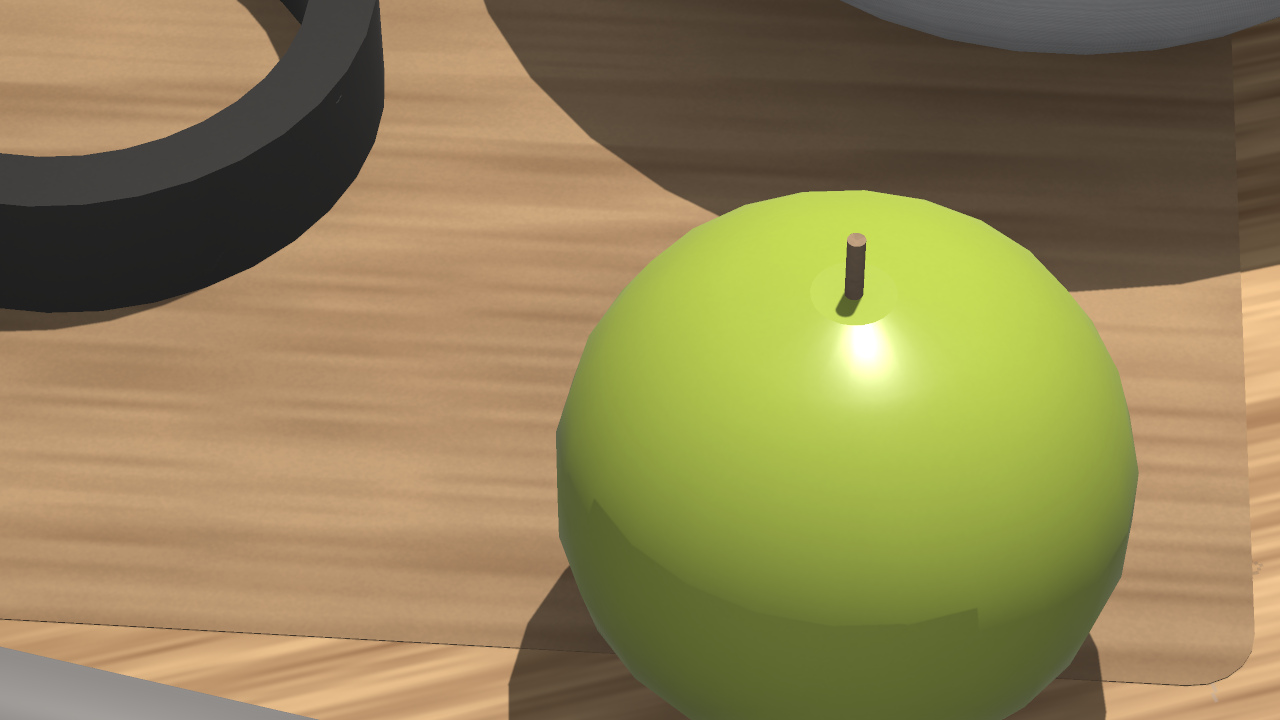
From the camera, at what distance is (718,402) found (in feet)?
1.66

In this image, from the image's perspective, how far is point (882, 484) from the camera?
499 mm

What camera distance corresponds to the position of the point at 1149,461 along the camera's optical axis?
1.932 ft

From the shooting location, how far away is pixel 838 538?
49.9 centimetres

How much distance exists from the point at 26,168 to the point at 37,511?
2.15 inches

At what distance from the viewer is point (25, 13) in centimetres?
65.7

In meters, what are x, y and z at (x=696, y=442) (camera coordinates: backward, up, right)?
(-0.505, -0.011, 0.007)

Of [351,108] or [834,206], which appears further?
[351,108]

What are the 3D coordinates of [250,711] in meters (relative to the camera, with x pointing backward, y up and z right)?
(-0.528, -0.048, -0.053)

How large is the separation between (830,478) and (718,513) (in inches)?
0.61

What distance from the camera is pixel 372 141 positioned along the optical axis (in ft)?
2.08

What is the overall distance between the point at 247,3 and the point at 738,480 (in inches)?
7.54

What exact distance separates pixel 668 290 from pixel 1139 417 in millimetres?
105

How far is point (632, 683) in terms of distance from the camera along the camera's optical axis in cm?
56.2

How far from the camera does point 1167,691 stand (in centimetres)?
56.0

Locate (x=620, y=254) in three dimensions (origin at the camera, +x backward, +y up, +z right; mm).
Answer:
(-619, 17, -3)

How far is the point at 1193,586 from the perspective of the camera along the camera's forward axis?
1.879ft

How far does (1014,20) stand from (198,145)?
5.04 inches

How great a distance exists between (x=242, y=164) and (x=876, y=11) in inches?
4.11

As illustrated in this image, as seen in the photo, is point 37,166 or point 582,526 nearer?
point 582,526
